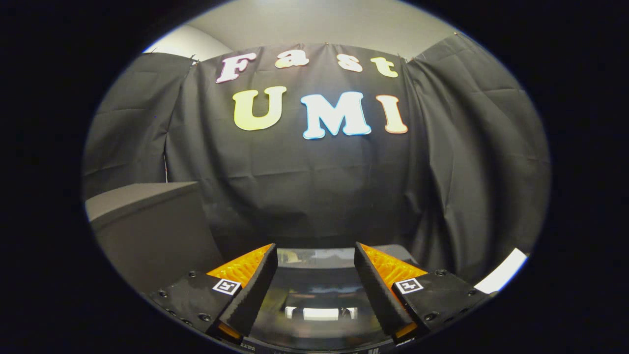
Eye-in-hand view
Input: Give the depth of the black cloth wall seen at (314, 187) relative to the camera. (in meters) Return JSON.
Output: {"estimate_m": 0.797}
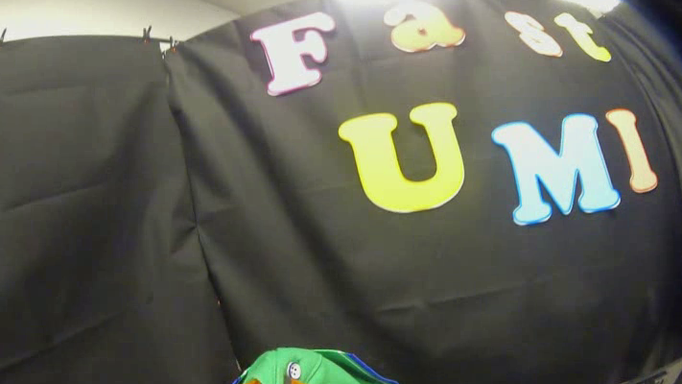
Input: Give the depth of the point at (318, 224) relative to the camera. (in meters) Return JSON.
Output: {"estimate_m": 0.839}
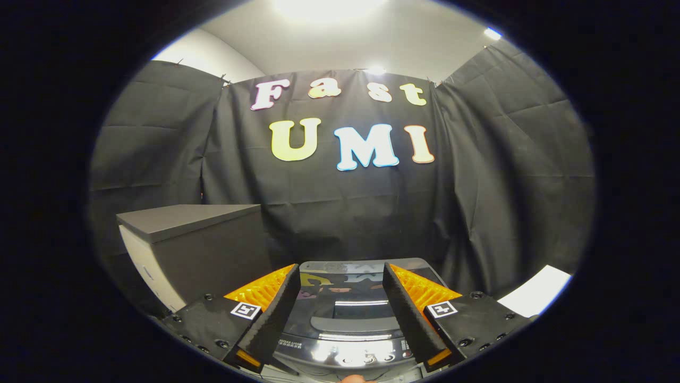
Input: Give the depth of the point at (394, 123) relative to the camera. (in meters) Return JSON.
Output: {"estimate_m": 1.008}
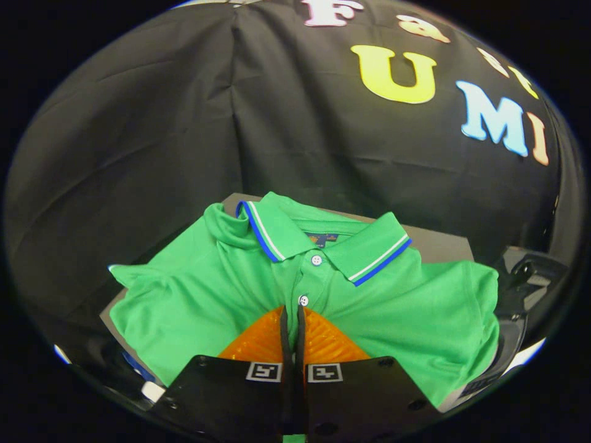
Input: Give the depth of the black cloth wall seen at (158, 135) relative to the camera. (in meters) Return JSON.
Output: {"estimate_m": 0.452}
